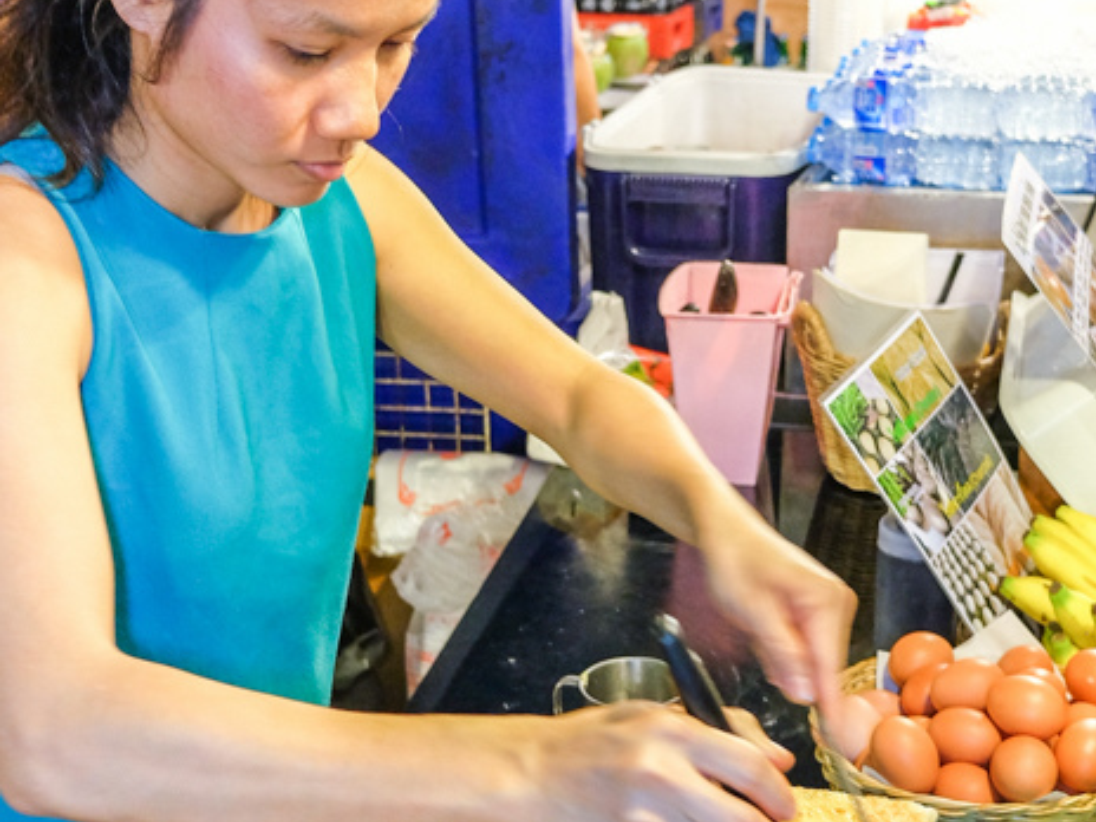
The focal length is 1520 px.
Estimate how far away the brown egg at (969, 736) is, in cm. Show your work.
Endpoints: (931, 736), (1001, 736)
Actual size: about 6.7 cm
Apparent size = 1001 - 931 = 70 px
Distance = focal length * actual size / apparent size = 1520 * 6.7 / 70 = 145.5 cm
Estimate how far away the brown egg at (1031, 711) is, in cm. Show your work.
Endpoints: (985, 706), (1066, 706)
Actual size: about 7.9 cm
Apparent size = 1066 - 985 = 81 px
Distance = focal length * actual size / apparent size = 1520 * 7.9 / 81 = 148.2 cm
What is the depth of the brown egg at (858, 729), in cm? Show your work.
Endpoints: (867, 698), (845, 758)
Actual size: about 5.5 cm
Apparent size = sqrt((867 - 845)^2 + (758 - 698)^2) = 64 px
Distance = focal length * actual size / apparent size = 1520 * 5.5 / 64 = 130.6 cm
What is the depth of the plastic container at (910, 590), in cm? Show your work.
Endpoints: (887, 513), (887, 651)
Actual size: about 18.5 cm
Apparent size = 651 - 513 = 138 px
Distance = focal length * actual size / apparent size = 1520 * 18.5 / 138 = 203.8 cm
